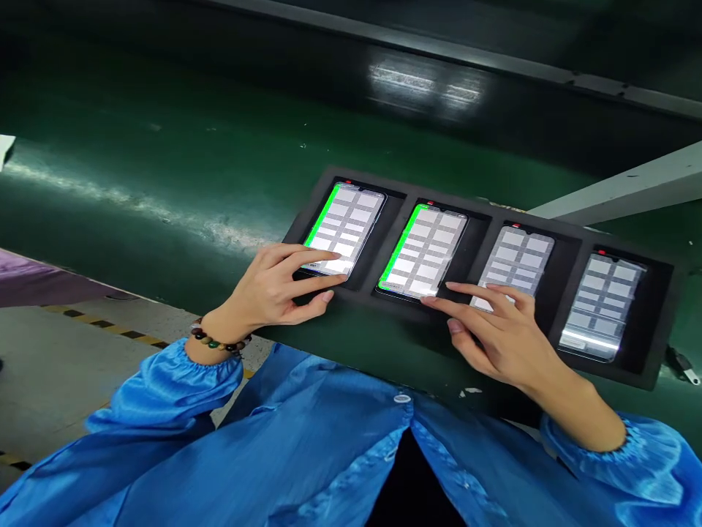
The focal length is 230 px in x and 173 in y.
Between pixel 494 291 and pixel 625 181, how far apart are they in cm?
18.2

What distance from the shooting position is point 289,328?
0.32m

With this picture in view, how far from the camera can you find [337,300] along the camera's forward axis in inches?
11.52

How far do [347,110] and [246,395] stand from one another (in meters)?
0.70

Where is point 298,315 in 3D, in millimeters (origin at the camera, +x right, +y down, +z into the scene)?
(-57, 75, 253)

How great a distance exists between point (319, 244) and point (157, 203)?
0.30 metres

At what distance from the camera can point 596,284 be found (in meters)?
0.28

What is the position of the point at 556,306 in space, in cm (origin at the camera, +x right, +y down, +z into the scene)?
(25.2, 6.9, 27.2)

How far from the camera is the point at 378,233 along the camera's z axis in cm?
30.9

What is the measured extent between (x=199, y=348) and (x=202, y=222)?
24.7 centimetres

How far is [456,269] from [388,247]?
0.319ft

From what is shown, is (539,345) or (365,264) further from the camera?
(365,264)

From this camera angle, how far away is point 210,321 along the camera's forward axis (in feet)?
0.90

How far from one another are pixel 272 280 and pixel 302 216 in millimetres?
121

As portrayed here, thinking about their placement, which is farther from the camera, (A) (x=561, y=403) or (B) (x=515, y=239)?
(B) (x=515, y=239)

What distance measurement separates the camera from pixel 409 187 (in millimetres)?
302

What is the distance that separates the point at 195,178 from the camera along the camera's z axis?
1.257 ft

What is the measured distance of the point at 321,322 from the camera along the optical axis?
309mm

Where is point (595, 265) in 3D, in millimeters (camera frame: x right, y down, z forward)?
(314, 4, 281)

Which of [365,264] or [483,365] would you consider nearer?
[483,365]

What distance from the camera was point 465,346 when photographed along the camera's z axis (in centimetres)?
22.2
